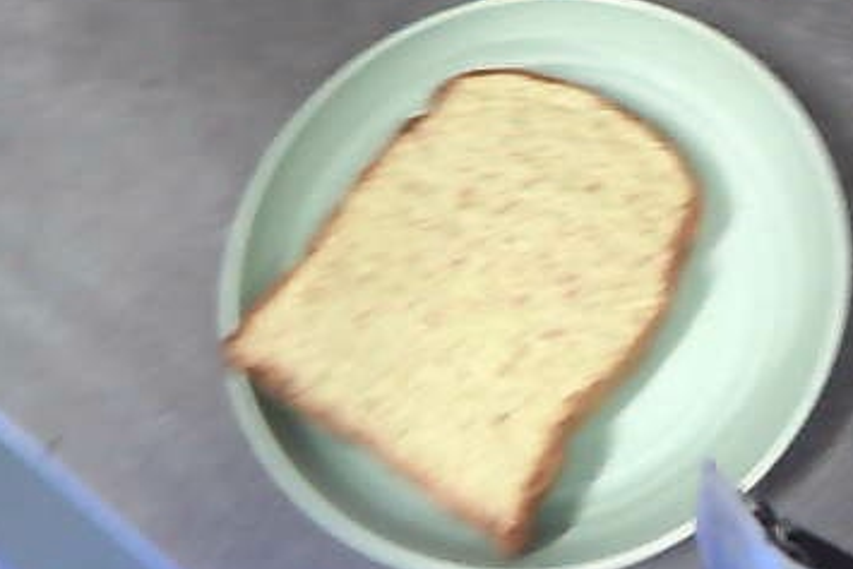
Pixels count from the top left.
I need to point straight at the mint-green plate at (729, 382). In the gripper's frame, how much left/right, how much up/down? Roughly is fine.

Right: 114 mm and down: 67 mm

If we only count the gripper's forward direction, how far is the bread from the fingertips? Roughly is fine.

206 mm

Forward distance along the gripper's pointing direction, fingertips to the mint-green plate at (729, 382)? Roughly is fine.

179 mm

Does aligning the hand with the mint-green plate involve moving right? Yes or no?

Yes

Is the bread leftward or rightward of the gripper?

Right

